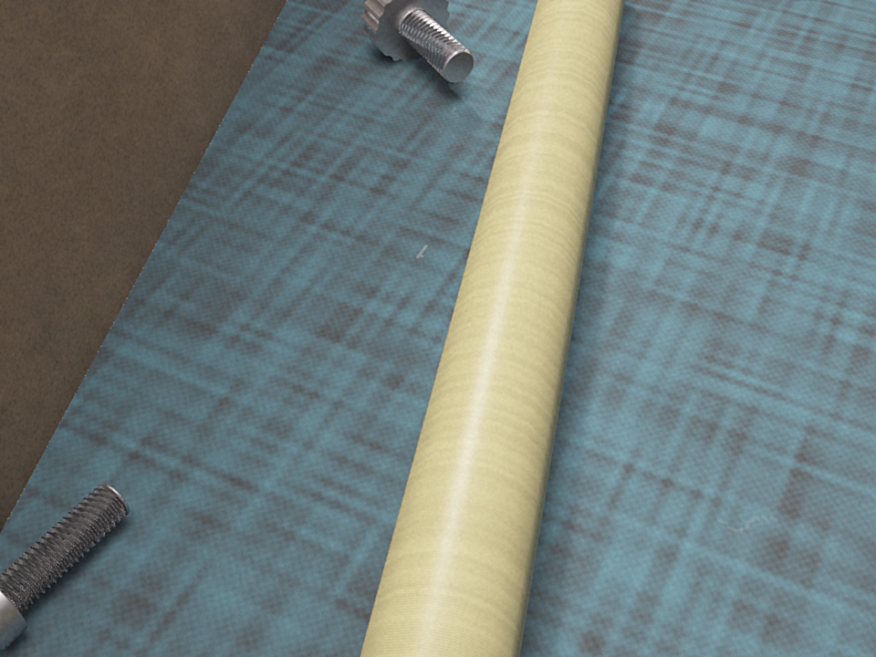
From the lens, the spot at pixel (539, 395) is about 0.198 metres away.
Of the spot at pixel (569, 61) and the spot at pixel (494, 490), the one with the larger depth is the spot at pixel (569, 61).
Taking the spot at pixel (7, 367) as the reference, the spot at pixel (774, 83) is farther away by 0.111 metres.
